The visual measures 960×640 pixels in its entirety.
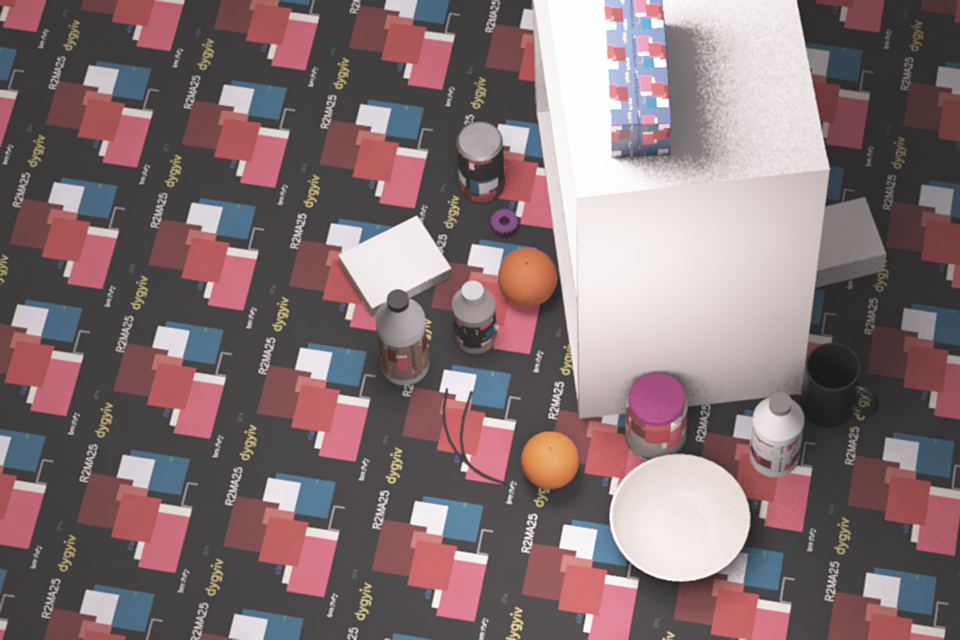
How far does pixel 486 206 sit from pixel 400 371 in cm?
31.6

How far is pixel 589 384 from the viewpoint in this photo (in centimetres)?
421.3

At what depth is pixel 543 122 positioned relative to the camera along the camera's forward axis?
4.517 metres

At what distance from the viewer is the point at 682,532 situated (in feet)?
13.795

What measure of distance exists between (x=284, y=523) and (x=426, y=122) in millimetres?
675

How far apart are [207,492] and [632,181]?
33.16 inches

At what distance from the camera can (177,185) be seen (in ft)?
14.779

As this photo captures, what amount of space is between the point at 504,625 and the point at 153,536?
50.0cm

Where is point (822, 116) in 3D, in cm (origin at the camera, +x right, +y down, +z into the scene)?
(50.2, -29.8, 452.6)

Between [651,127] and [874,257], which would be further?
[874,257]

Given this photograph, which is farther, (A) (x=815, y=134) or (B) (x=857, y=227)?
(B) (x=857, y=227)

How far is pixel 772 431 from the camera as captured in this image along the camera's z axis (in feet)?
13.595

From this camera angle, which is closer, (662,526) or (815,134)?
(815,134)

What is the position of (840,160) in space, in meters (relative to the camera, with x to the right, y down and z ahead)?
(0.524, -0.232, 4.488)

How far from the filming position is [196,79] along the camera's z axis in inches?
180.83

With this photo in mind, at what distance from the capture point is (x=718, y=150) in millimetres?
3805

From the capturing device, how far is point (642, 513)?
4.216 metres

